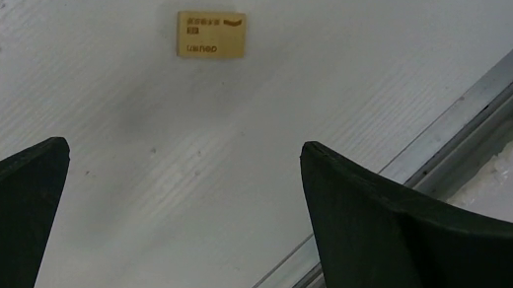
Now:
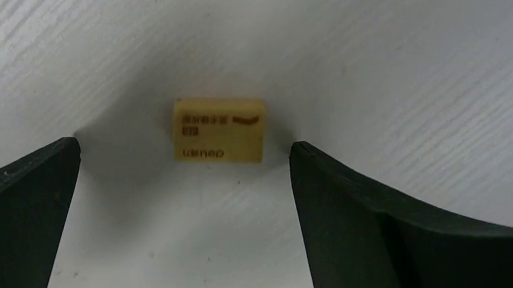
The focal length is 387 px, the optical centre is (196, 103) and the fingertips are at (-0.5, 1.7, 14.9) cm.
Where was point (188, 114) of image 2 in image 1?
[191, 18]
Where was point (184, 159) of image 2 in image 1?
[188, 54]
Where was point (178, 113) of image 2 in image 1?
[182, 19]
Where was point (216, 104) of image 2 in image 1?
[210, 12]
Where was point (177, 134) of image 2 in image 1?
[181, 35]
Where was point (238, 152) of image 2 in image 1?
[226, 48]
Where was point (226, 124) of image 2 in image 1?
[218, 25]
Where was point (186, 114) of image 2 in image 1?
[190, 18]
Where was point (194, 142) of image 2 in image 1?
[195, 39]
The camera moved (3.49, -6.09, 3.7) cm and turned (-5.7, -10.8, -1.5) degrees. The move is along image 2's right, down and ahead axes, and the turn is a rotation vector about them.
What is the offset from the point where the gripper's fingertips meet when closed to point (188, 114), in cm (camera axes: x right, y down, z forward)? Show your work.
Match in image 1: (191, 18)
Lens distortion: small
With the camera's turn undone = (191, 18) rotated by (5.7, 10.8, 1.5) degrees = (268, -24)
Disparity in y = -24 - 114 = -138 px
Pixels from centre = -24 - 103 = -127 px
Depth = (focal length * move down - pixels from centre * move ahead) / disparity = (387 * (-6.09) - (-127) * 3.7) / (-138) = (-2356.83 - (-469.9)) / (-138) = -1886.93 / (-138) = 13.7 cm
Right of the camera = (x - centre x) * depth / focal length = (188 - 196) * 13.7 / 387 = -0.3 cm
Down from the camera = (y - centre y) * depth / focal length = (114 - 103) * 13.7 / 387 = 0.4 cm
Offset = (right, down, depth) - fingertips = (-0.3, 0.4, 13.7) - (-0.5, 1.7, 14.9) = (0.2, -1.3, -1.2) cm
Between the fingers? maybe
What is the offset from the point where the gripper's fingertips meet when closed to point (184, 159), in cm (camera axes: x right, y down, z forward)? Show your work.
Match in image 1: (188, 54)
Lens distortion: small
With the camera's turn undone = (188, 54) rotated by (5.7, 10.8, 1.5) degrees = (264, 14)
Disparity in y = 14 - 159 = -145 px
Pixels from centre = 14 - 103 = -89 px
Depth = (focal length * move down - pixels from centre * move ahead) / disparity = (387 * (-6.09) - (-89) * 3.7) / (-145) = (-2356.83 - (-329.3)) / (-145) = -2027.53 / (-145) = 14.0 cm
Right of the camera = (x - centre x) * depth / focal length = (184 - 196) * 14.0 / 387 = -0.4 cm
Down from the camera = (y - centre y) * depth / focal length = (159 - 103) * 14.0 / 387 = 2.0 cm
Offset = (right, down, depth) - fingertips = (-0.4, 2.0, 14.0) - (-0.5, 1.7, 14.9) = (0.1, 0.3, -0.9) cm
Between the fingers? yes
